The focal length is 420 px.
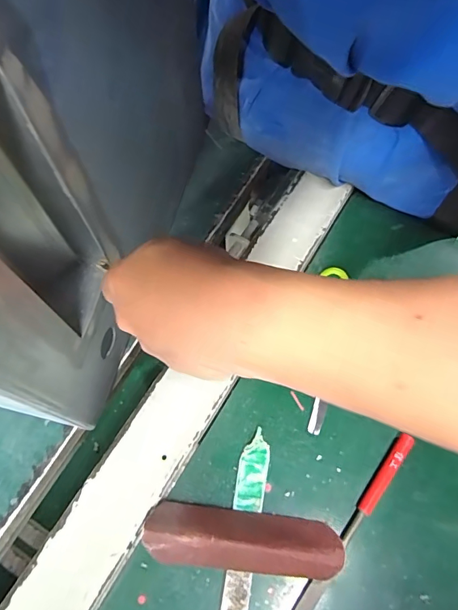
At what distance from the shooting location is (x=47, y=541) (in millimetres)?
274

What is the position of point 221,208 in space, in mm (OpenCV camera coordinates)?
(-7, -90, 390)

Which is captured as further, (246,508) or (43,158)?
(246,508)

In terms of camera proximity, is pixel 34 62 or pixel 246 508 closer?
pixel 34 62

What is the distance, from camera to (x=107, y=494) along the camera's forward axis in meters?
0.28

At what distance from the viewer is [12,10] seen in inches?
5.61

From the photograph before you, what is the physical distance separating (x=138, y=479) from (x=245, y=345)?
7.20 inches

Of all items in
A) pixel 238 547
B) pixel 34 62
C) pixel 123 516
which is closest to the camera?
pixel 34 62

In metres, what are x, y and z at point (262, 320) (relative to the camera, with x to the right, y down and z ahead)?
(0.011, 0.005, 0.145)

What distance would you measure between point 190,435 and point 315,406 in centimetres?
9.2

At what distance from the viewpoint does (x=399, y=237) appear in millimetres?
370

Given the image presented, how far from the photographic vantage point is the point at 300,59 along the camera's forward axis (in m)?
0.29

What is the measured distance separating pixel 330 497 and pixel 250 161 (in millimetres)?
298

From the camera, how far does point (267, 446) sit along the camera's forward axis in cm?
30.0

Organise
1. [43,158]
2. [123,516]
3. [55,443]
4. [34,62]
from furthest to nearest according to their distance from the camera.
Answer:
[55,443] → [123,516] → [43,158] → [34,62]

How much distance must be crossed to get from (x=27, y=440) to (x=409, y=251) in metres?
0.34

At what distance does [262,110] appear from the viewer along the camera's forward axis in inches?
13.16

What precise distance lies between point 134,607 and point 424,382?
250mm

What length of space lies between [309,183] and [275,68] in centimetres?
10.4

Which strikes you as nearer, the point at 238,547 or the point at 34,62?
the point at 34,62

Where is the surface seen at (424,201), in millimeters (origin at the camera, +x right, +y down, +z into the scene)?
(175, -93, 374)

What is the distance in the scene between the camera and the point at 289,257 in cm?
35.1

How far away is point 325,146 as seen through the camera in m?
0.33
